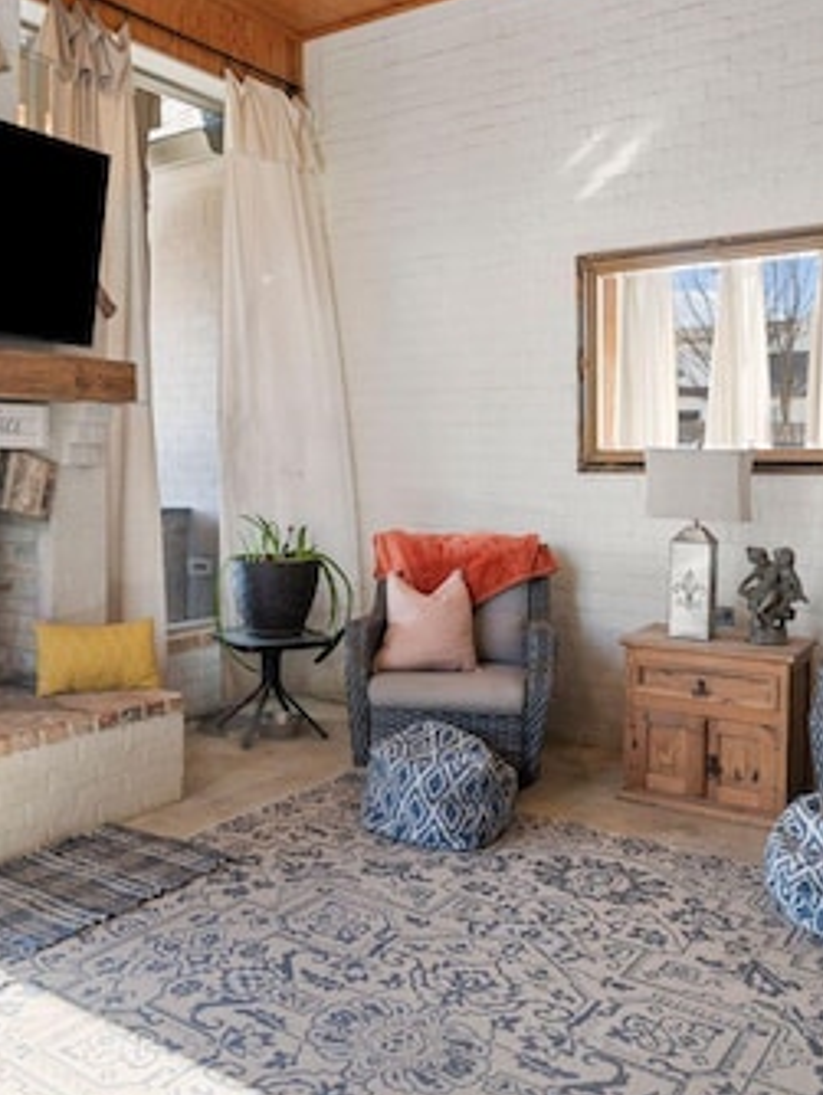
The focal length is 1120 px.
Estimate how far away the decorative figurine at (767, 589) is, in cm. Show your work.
Opposite edges: (757, 546), (782, 642)
Real size: about 34.9 cm
Apparent size = sqrt((782 - 757)^2 + (642 - 546)^2) = 99 px
Depth = focal length * real size / apparent size = 1120 * 34.9 / 99 = 394.8 cm
